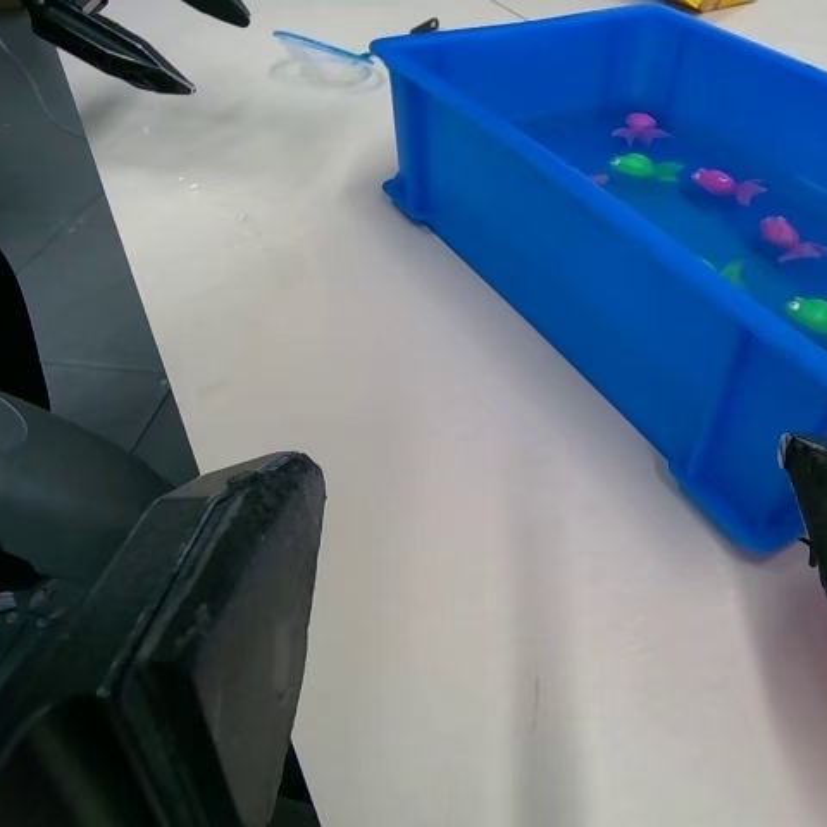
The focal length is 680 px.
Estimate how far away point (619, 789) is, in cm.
18.1
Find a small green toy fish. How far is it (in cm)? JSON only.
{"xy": [817, 314], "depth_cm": 29.4}
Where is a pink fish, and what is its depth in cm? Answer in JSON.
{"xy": [779, 233], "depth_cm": 33.8}
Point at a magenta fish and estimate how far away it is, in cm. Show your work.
Location: (714, 181)
Edges: (693, 177), (754, 194)
Size in the image = sqrt((754 - 693)^2 + (194 - 177)^2) = 63 px
Physical size: about 3.5 cm
Distance = focal length * physical size / size in the image = 680 * 3.5 / 63 = 37.8 cm
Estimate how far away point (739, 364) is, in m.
0.20
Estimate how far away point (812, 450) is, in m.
0.09
